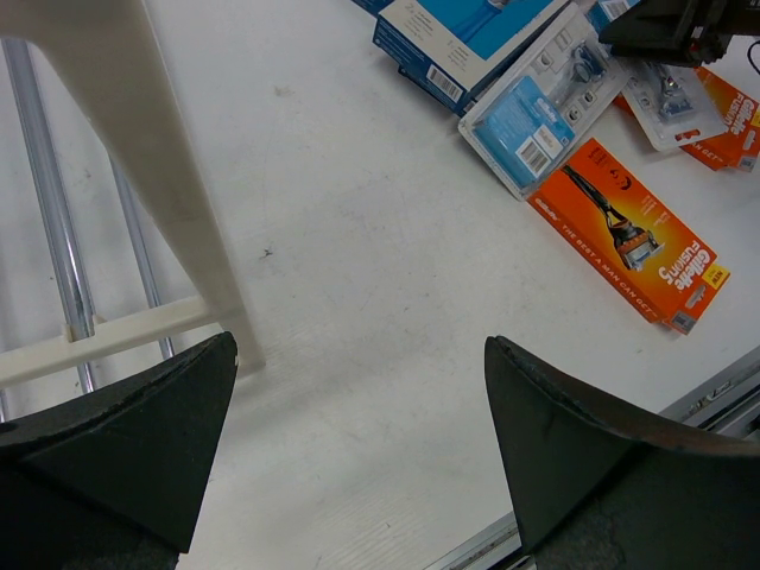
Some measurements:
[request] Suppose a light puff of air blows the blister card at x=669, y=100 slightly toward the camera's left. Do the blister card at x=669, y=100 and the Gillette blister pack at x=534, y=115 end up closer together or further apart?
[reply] Closer together.
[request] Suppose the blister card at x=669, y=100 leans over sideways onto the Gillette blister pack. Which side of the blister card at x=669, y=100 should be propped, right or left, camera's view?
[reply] Left.
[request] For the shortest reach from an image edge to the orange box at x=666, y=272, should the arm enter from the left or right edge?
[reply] Right.
